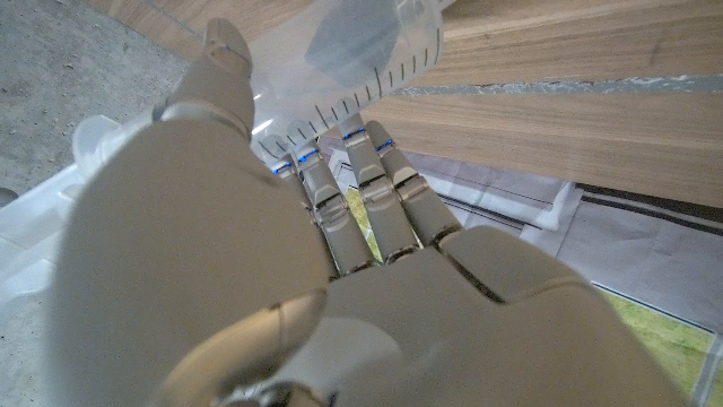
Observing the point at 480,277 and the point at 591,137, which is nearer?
the point at 480,277

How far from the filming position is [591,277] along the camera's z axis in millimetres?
369

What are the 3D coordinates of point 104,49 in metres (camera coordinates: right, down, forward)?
(-0.510, -0.299, 0.514)

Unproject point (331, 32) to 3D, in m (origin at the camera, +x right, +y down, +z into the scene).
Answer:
(-0.011, -0.072, 0.112)

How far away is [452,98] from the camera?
30.6cm

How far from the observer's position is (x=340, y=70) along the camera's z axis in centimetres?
11.7

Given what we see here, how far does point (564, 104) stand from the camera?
240mm

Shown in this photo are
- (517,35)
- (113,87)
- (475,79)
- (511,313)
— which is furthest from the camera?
(113,87)

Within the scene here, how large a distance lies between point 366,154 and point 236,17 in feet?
1.018

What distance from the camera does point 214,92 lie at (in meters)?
0.073

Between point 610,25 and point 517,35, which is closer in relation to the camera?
point 610,25

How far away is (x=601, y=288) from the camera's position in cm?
35.9

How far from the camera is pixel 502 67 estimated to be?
8.81 inches

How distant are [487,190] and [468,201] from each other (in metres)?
0.039

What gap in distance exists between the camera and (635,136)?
0.245 metres

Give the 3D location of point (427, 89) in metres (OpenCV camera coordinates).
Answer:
(0.087, -0.133, 0.307)

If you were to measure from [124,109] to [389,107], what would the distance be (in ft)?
1.883

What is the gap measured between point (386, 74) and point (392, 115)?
326 mm

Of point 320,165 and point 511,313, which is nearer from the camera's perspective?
point 511,313

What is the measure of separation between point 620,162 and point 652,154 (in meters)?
0.036

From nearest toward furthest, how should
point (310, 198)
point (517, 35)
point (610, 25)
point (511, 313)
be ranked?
point (511, 313)
point (310, 198)
point (610, 25)
point (517, 35)

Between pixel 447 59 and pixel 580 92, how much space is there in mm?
114

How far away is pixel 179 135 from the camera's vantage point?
2.08 inches
